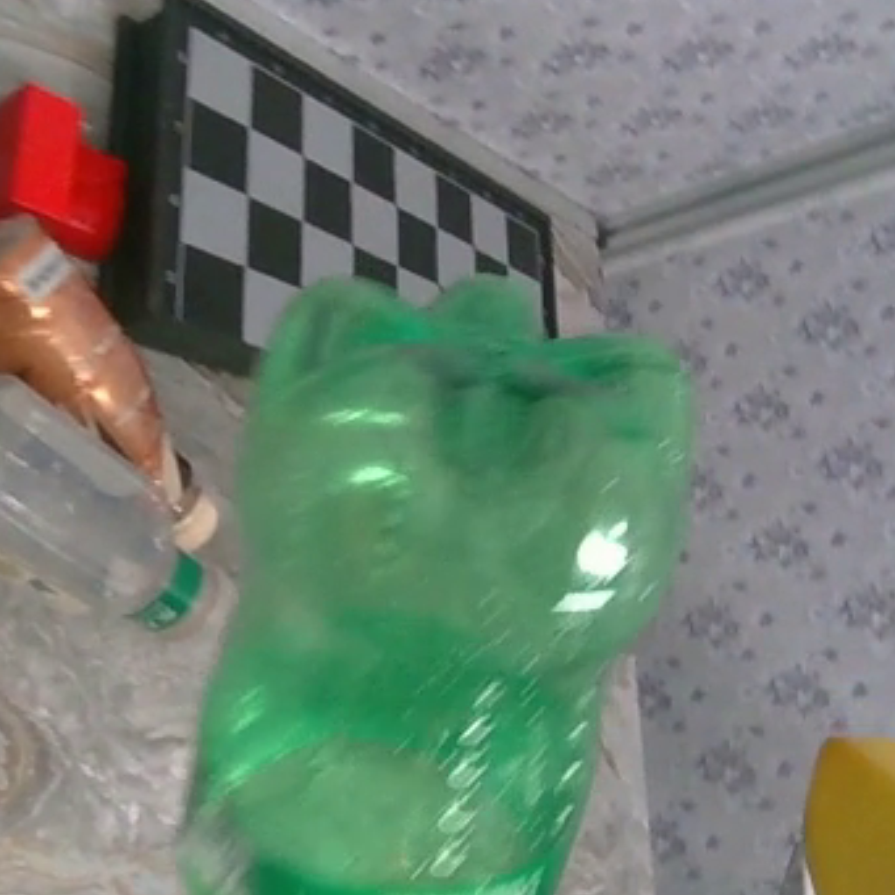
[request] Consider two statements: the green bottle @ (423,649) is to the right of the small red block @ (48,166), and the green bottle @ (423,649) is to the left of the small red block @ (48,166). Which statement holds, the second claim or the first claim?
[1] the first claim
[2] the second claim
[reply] 1
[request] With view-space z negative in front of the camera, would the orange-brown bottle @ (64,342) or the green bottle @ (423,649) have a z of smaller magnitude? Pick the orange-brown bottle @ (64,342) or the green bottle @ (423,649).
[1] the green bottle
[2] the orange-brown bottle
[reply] 1
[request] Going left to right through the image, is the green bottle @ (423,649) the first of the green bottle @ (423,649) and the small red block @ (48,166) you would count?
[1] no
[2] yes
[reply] 1
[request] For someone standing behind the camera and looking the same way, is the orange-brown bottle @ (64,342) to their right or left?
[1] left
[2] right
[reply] 1
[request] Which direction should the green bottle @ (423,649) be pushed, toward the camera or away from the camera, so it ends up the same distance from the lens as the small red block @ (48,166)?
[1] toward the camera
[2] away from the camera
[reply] 2
